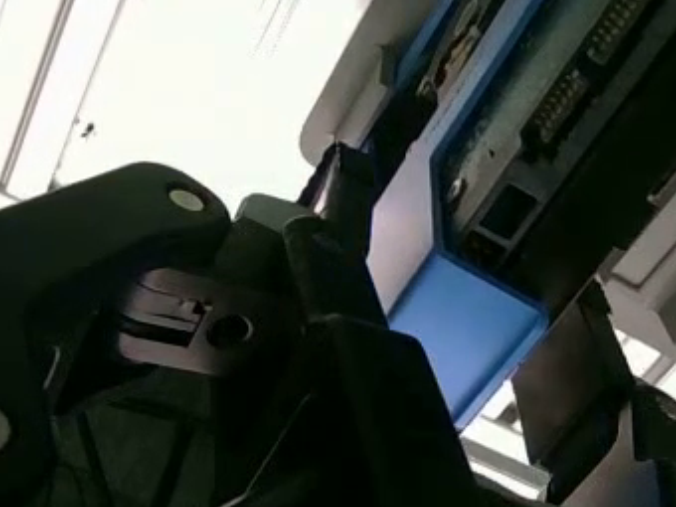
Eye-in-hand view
**Let me know the depth of point column 571, row 271.
(a) 63 millimeters
(b) 121 millimeters
(c) 232 millimeters
(d) 33 millimeters**
b

**Is point column 583, row 372 or point column 307, row 498 the nearer one?
(a) point column 307, row 498
(b) point column 583, row 372**
a

**Need the farther of point column 132, row 62 and point column 309, row 291 from the camera.
(a) point column 309, row 291
(b) point column 132, row 62**
b

**Can you estimate how far point column 625, row 169 is from point column 197, row 277?
(a) 62 millimeters
(b) 35 millimeters
(c) 194 millimeters
(d) 110 millimeters**
a

